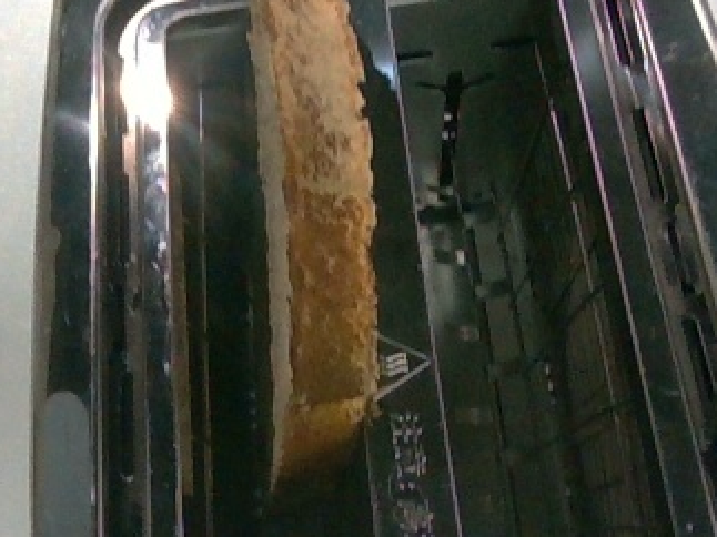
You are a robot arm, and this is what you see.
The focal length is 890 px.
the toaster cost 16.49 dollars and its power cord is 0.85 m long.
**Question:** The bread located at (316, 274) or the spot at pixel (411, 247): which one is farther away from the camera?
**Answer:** The spot at pixel (411, 247)

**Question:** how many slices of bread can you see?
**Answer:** there's just one slice of bread.

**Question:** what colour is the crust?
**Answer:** the crust is golden brown.

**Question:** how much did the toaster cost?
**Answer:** the toaster cost 16.49 dollars.

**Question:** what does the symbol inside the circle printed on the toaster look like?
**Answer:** the printed symbol is inside a triangle, not a circle, and it looks like wavy lines.

